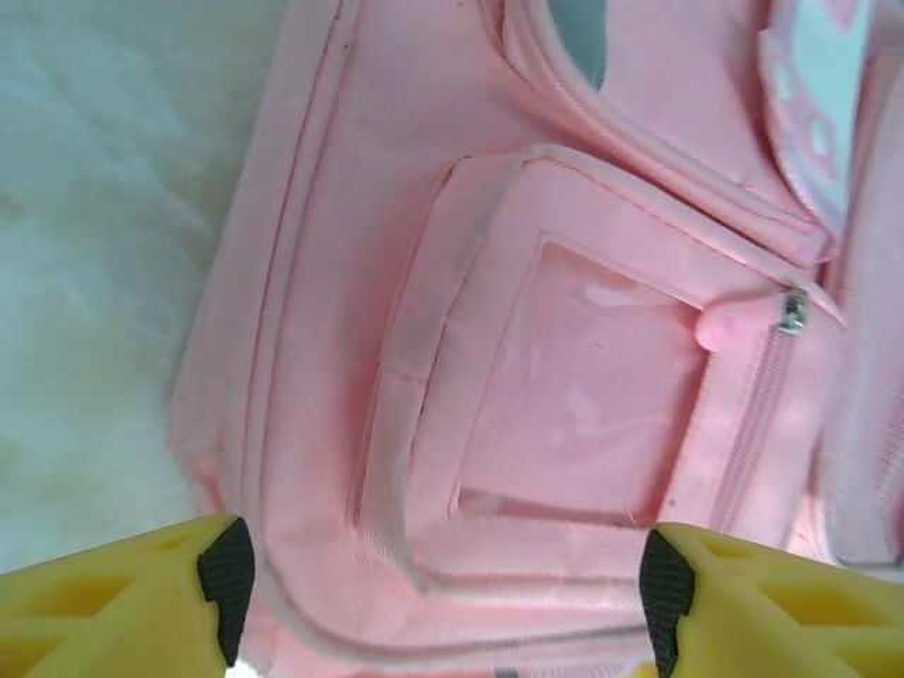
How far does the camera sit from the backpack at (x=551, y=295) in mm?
148 mm
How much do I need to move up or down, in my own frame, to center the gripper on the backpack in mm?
up 18 mm
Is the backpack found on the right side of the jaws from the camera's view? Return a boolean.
true
